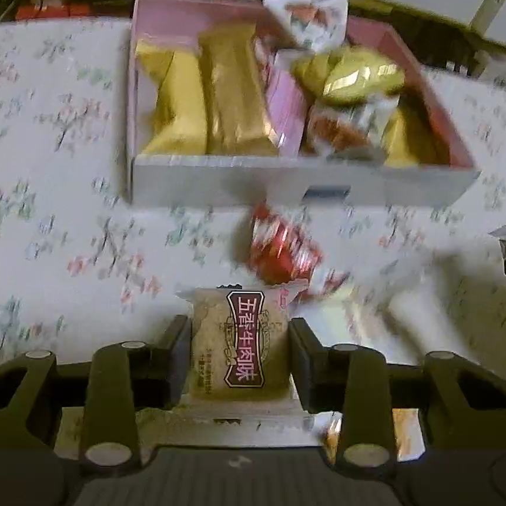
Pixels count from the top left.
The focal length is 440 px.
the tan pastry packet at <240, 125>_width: 3.4cm
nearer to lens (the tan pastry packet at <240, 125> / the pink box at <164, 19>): the tan pastry packet
